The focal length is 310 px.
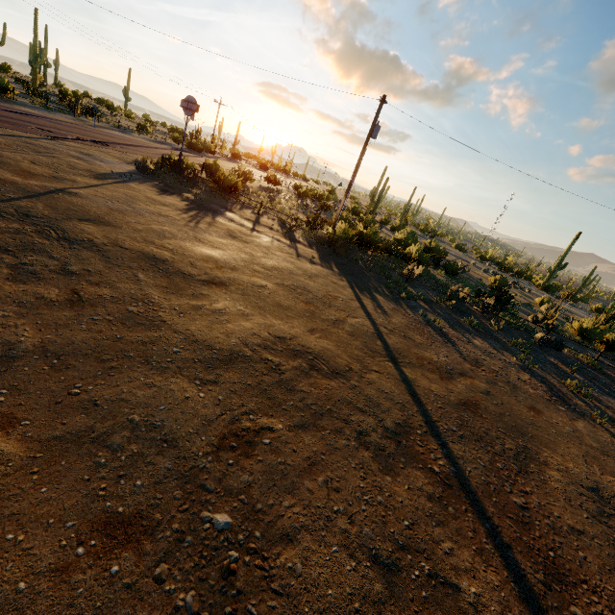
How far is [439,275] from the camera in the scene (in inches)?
989

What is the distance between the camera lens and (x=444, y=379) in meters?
8.37

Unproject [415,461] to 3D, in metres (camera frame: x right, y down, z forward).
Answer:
(1.81, 2.59, 5.16)

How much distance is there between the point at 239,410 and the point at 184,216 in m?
10.3

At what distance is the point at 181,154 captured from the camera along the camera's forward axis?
20.8 metres

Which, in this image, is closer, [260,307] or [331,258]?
[260,307]

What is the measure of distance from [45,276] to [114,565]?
5470mm

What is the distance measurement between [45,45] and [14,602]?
96.5 metres

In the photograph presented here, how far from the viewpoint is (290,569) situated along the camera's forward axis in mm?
3129

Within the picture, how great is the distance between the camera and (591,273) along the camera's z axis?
2376 inches

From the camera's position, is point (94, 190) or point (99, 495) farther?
point (94, 190)

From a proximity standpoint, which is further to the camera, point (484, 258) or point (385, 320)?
point (484, 258)

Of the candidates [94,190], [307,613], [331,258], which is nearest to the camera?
[307,613]

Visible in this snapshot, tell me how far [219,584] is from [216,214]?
14726mm

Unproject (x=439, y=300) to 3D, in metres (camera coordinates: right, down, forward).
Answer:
(6.90, -0.38, 16.05)

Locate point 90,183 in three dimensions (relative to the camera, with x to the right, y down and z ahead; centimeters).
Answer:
(-841, -483, 1194)

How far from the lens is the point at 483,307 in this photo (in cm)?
1739

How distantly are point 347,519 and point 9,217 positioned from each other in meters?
9.63

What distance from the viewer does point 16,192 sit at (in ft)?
28.5

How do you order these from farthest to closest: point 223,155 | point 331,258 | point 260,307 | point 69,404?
point 223,155 → point 331,258 → point 260,307 → point 69,404

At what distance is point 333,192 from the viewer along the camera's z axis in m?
68.0

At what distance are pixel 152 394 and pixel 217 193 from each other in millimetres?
18978

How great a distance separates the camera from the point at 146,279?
7.16 meters
